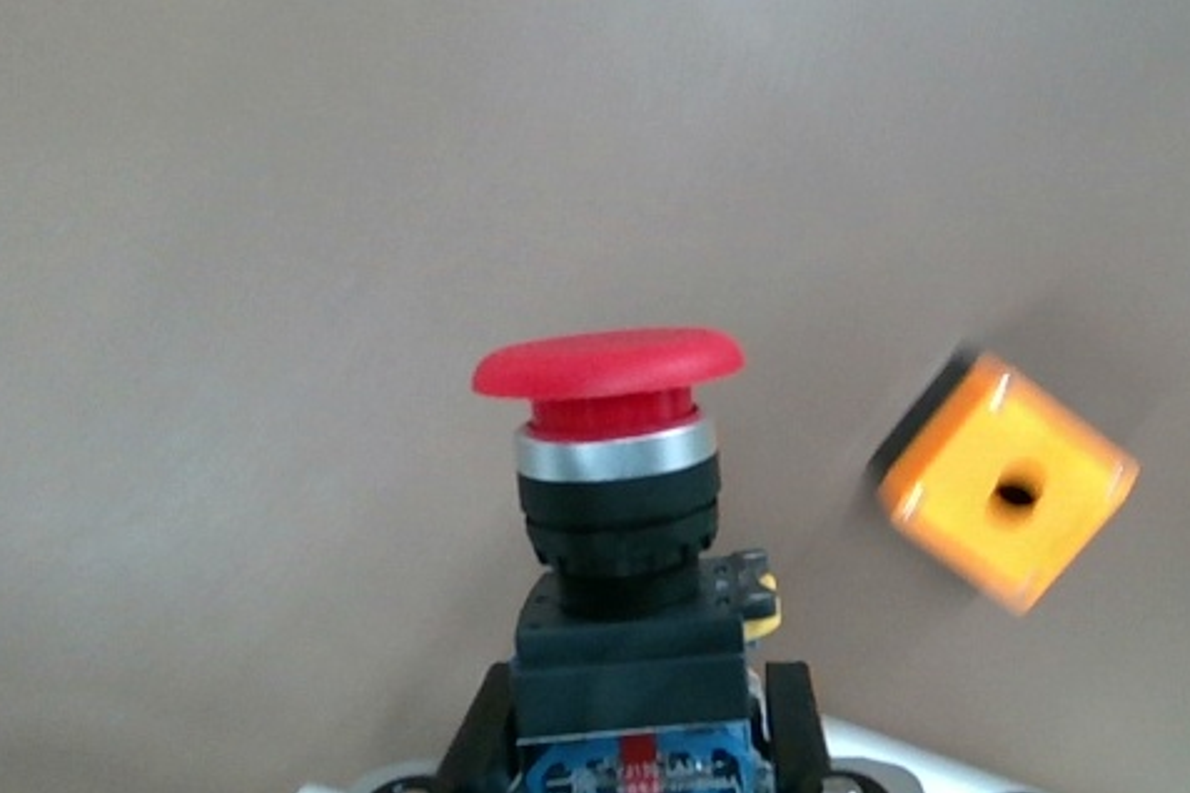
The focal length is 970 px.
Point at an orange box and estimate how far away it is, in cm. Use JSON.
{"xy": [996, 480], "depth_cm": 41.2}
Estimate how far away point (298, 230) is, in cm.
43.9
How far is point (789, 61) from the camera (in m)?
0.429
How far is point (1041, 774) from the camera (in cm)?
51.2
